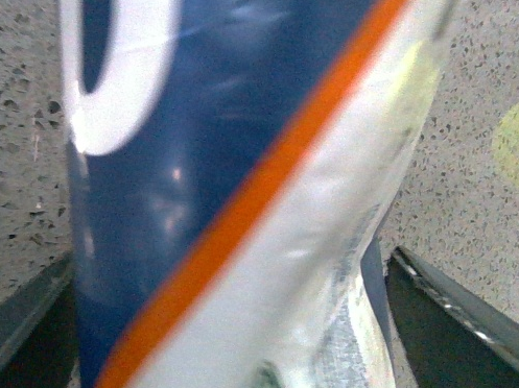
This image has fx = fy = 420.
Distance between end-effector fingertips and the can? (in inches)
0.8 inches
